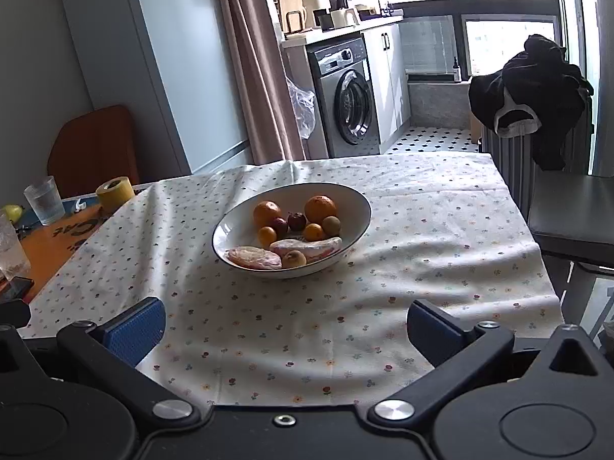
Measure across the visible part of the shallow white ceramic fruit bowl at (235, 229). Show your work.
Physical size ≈ 20.6 cm
Edges: (212, 247), (371, 215)
Size in the image = sqrt((371 - 212)^2 + (247 - 215)^2) = 162 px
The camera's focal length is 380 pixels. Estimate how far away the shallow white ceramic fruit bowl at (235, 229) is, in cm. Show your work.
Depth = focal length * physical size / size in the image = 380 * 20.6 / 162 = 48.3 cm
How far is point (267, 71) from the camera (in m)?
1.478
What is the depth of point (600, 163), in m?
1.003
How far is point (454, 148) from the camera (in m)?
2.434
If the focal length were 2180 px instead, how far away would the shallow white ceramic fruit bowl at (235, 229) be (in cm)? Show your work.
Depth = focal length * physical size / size in the image = 2180 * 20.6 / 162 = 277.2 cm
